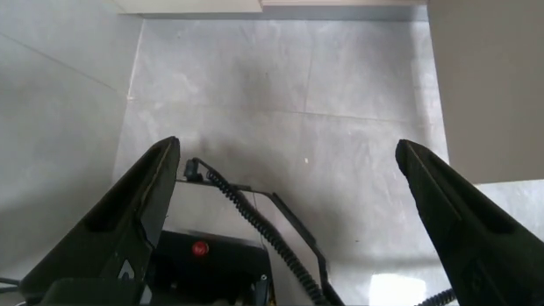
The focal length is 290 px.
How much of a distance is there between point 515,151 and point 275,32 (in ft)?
2.110

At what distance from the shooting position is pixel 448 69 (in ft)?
1.682

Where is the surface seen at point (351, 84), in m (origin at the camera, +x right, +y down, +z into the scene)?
(0.206, -0.179, 0.748)

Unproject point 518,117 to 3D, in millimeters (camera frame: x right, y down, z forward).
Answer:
(289, -42, 337)

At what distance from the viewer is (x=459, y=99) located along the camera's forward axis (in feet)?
1.576

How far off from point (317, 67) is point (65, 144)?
673mm

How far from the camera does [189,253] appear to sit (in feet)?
1.695

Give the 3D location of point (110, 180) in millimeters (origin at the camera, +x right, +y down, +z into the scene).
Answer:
(-488, 82, 855)

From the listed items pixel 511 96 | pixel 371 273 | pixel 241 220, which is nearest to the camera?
pixel 511 96

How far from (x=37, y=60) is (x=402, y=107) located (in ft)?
2.774

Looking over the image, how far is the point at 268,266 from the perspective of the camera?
485 mm

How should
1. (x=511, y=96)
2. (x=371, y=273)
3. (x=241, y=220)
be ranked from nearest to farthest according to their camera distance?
(x=511, y=96)
(x=241, y=220)
(x=371, y=273)

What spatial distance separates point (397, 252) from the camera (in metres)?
0.671

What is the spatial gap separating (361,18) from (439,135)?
35.6 cm

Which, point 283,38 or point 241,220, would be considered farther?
point 283,38

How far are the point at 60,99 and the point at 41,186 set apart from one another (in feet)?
0.688

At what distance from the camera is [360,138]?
0.724 m

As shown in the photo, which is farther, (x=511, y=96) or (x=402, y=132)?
(x=402, y=132)

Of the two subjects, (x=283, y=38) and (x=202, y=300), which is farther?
(x=283, y=38)

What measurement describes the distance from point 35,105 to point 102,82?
0.620 feet

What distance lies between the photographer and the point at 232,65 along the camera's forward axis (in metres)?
0.827

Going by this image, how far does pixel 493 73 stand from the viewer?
376 millimetres

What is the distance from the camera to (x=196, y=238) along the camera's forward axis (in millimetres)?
518
